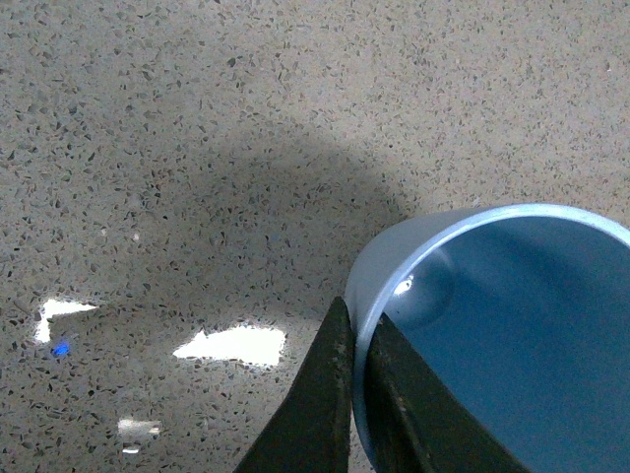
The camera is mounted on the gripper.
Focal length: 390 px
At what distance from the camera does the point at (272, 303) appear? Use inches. 7in.
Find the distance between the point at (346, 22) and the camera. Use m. The point at (346, 22) sits about 0.18m away.
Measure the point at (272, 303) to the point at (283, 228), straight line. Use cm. Roughly 3cm.
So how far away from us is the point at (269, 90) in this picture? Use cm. Its depth is about 17cm.
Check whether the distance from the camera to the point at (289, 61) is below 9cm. no
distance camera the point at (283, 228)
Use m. It's roughly 0.17m from the lens.
